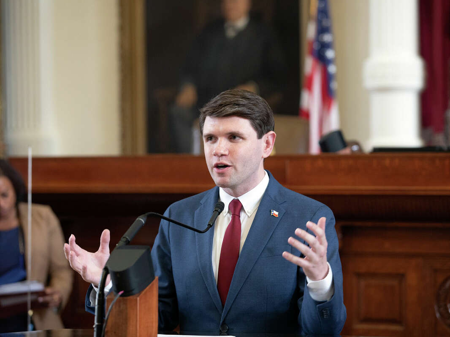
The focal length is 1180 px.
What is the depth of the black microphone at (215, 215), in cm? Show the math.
Opposite edges: (221, 201), (210, 227)
Actual size across the line of sight: about 8.8 cm
Size in the image = sqrt((221 - 210)^2 + (227 - 201)^2) = 28 px
Depth = focal length * actual size / size in the image = 1180 * 8.8 / 28 = 370.9 cm
